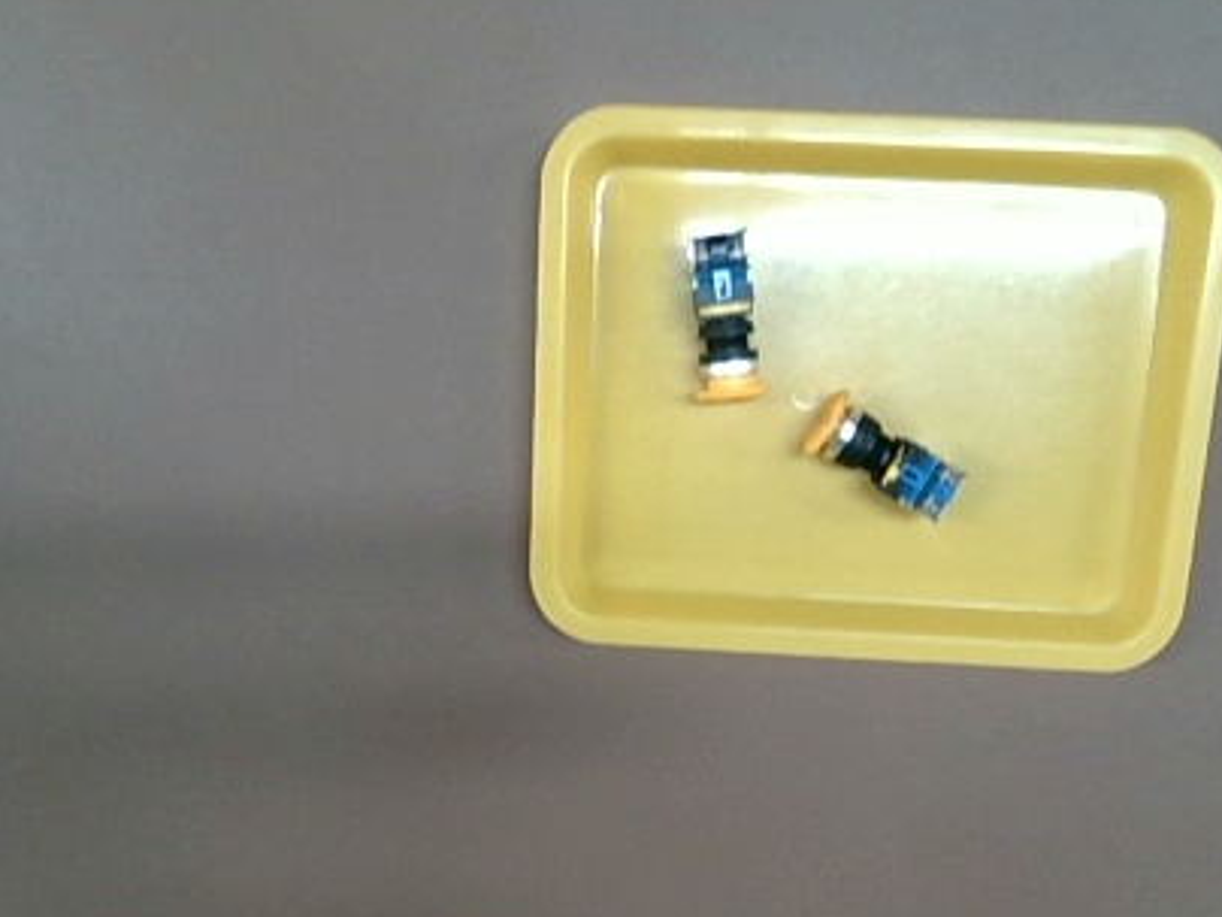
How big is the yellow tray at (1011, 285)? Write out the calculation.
True size ≈ 33.3 cm
Edges: (538, 374), (1212, 402)
Size in pixels = √((1212 − 538)² + (402 − 374)²) = 675 px
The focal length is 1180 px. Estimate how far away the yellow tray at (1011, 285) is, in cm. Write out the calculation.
Depth = focal length × true size ÷ size in pixels = 1180 × 33.3 ÷ 675 = 58.2 cm
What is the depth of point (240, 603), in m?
0.643
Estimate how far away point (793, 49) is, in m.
0.570
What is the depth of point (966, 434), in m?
0.605
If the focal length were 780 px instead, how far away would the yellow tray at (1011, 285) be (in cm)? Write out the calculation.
Depth = focal length × true size ÷ size in pixels = 780 × 33.3 ÷ 675 = 38.5 cm
